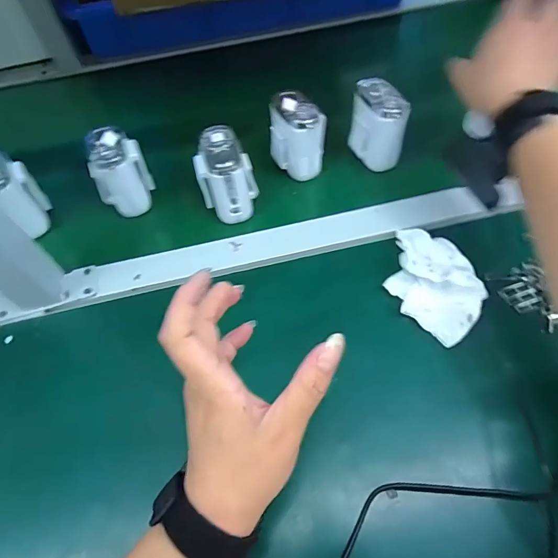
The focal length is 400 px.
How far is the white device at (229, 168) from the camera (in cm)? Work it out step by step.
Edges: (210, 126), (238, 223)
Real size ≈ 10.9 cm
Apparent size = √((238 - 210)² + (223 - 126)²) = 101 px
Distance = focal length · real size / apparent size = 400 · 10.9 / 101 = 43.2 cm
